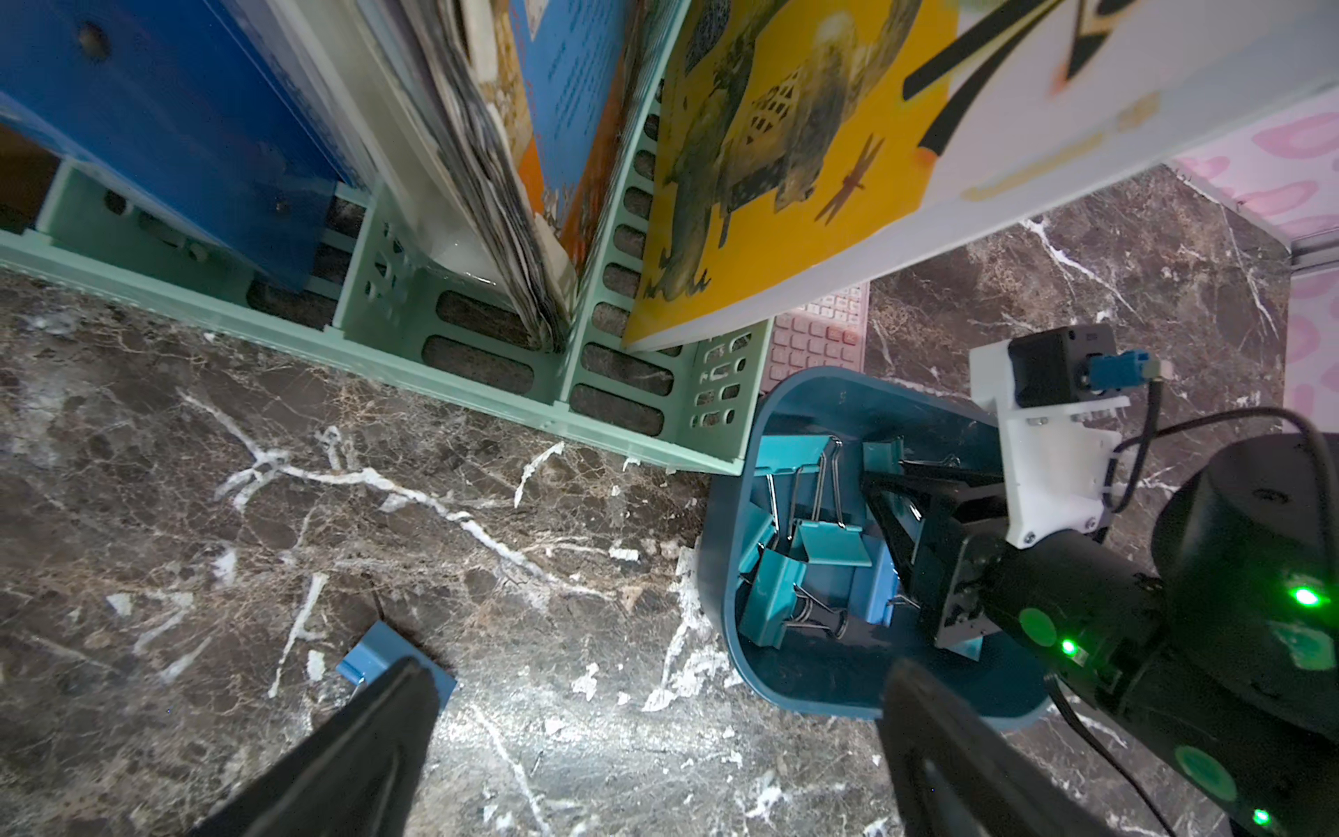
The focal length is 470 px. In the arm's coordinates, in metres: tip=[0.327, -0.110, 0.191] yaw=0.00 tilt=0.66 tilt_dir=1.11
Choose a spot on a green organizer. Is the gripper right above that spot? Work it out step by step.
Green organizer: pixel (662, 408)
Going straight down, the gripper lands at: (551, 549)
Gap right in the image: about 0.064 m
Gap up in the image: about 0.076 m
Image right, in the arm's axes = (cos(yaw), sin(yaw)) = (cos(0.00), sin(0.00)) = (1.000, 0.000)
Image up, in the arm's axes = (-sin(yaw), cos(yaw)) = (0.000, 1.000)
Move = gap right * image right + gap up * image up = 0.064 * (1.000, 0.000) + 0.076 * (0.000, 1.000) = (0.064, 0.076) m
New position = tip + move = (0.327, -0.110) + (0.064, 0.076) = (0.391, -0.034) m
Length of the move = sqrt(0.064^2 + 0.076^2) = 0.099 m
Lined up (within 0.02 m)? 0.099 >= 0.02, so no
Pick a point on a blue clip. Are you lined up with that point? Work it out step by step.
Blue clip: pixel (383, 646)
Going straight down, the gripper lands at: (551, 549)
Gap right in the image: about -0.080 m
Gap up in the image: about -0.037 m
Image right, in the arm's axes = (cos(yaw), sin(yaw)) = (cos(0.00), sin(0.00)) = (1.000, 0.000)
Image up, in the arm's axes = (-sin(yaw), cos(yaw)) = (0.000, 1.000)
Move = gap right * image right + gap up * image up = -0.080 * (1.000, 0.000) + (-0.037) * (0.000, 1.000) = (-0.080, -0.037) m
New position = tip + move = (0.327, -0.110) + (-0.080, -0.037) = (0.247, -0.147) m
Length of the move = sqrt((-0.080)^2 + (-0.037)^2) = 0.088 m
Lined up (within 0.02 m)? 0.088 >= 0.02, so no
